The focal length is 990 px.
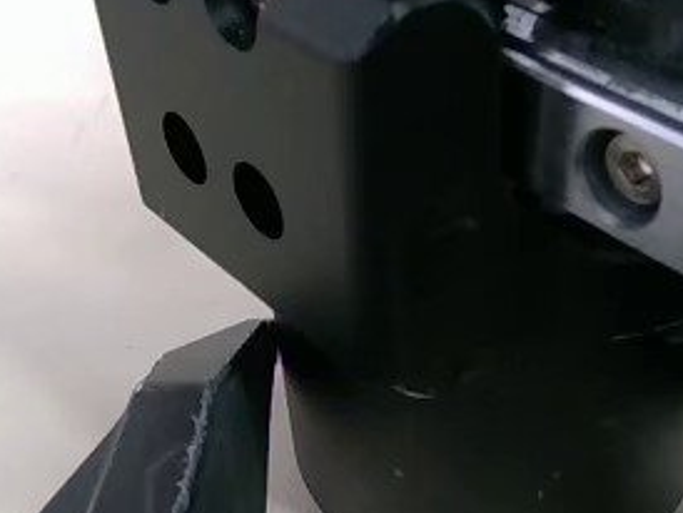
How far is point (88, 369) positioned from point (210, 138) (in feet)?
0.192

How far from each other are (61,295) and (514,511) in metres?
0.073

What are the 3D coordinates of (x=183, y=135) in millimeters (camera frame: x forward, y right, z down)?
(79, -12, -9)

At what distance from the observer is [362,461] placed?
9.1cm

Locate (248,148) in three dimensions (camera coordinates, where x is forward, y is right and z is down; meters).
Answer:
(0.070, -0.006, -0.008)

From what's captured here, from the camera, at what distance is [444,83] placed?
0.061m

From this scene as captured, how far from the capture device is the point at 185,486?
66 millimetres

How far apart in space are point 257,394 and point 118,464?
19mm

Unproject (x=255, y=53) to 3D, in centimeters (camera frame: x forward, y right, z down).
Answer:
(6.3, -0.5, -1.3)

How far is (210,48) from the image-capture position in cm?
6.8

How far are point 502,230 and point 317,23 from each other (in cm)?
2.0

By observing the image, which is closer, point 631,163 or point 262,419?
point 631,163

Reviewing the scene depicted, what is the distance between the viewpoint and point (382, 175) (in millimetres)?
63

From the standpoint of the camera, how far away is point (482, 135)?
0.210 ft

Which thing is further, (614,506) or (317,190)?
(614,506)

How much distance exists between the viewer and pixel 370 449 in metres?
0.089

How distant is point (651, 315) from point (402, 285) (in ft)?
0.077

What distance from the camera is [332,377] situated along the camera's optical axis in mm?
86

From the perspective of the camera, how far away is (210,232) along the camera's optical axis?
81 millimetres
